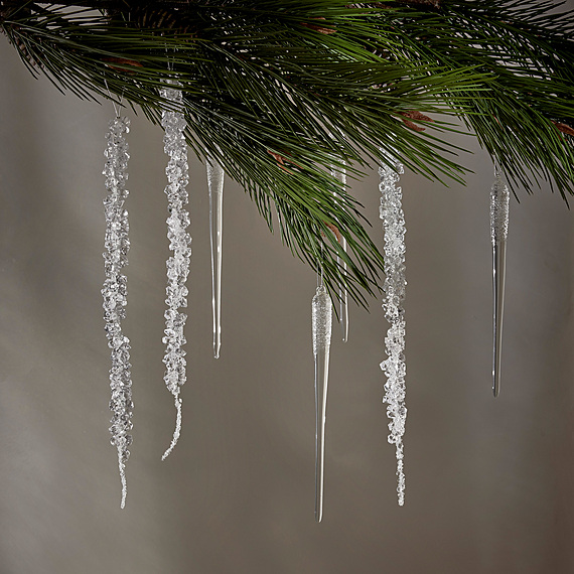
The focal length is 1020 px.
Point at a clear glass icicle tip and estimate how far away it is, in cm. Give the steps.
Position in the image: (320, 385)
Opposite edges: (318, 522), (322, 284)
Size in pixels = sqrt((322 - 318)**2 + (522 - 284)**2) = 238 px
Actual size ~ 13.5 cm
Depth = focal length * actual size / size in pixels = 1020 * 13.5 / 238 = 57.9 cm
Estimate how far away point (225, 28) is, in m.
0.36
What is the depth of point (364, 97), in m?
0.35
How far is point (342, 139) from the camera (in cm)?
37.3
